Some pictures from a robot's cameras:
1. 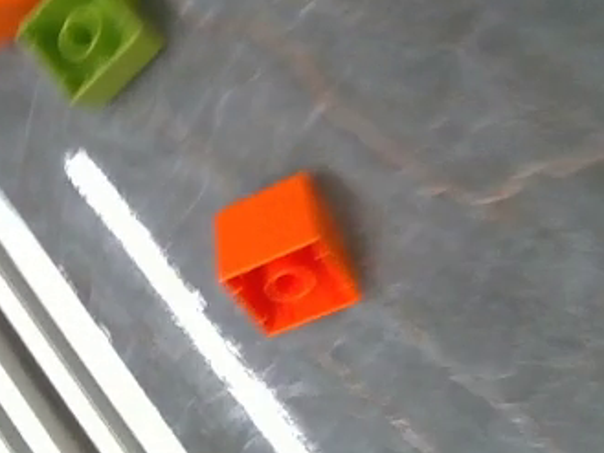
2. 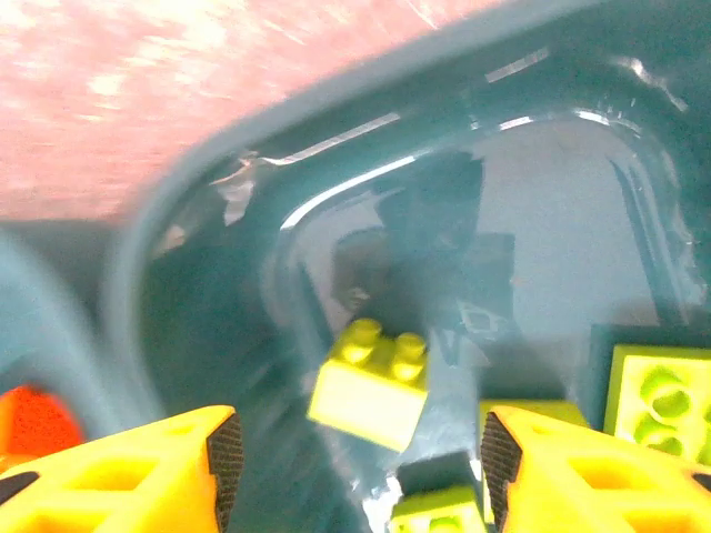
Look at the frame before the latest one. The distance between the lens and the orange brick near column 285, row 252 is 0.198 meters.
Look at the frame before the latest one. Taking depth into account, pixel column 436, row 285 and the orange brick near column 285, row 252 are 0.051 meters apart.
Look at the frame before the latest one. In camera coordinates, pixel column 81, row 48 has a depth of 0.221 meters.
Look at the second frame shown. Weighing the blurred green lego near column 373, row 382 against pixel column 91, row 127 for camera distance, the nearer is the blurred green lego near column 373, row 382.
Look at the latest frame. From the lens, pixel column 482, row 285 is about 0.148 meters away.
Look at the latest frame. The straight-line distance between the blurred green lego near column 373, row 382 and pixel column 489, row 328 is 0.048 meters.
